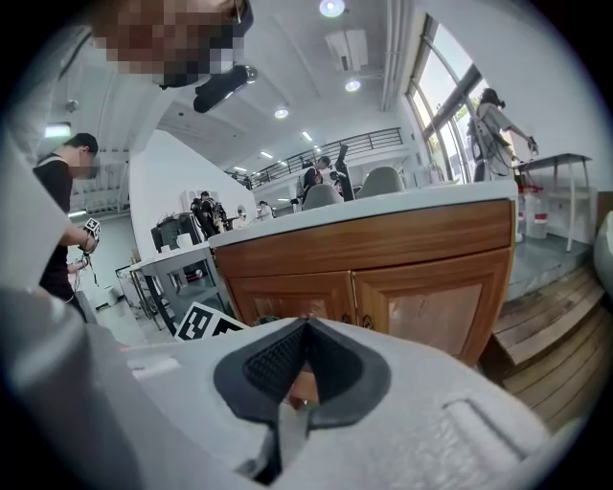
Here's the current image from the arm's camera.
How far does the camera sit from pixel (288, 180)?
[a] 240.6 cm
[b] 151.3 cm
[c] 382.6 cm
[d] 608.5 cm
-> [d]
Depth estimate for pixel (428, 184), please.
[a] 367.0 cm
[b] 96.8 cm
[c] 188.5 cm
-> [a]
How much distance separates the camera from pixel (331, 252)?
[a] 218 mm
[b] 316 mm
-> [a]
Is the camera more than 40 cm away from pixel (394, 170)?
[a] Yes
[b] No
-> [a]
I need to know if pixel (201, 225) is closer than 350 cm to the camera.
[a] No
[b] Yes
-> [b]
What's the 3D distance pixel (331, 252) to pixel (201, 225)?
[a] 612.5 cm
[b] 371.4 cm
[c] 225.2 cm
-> [c]
